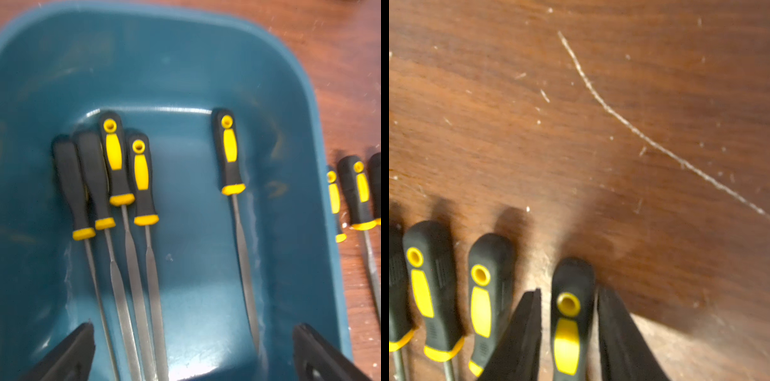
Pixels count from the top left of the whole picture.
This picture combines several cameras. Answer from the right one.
fingers to the file @ (566, 342) how far
Use inches. -> 0.4
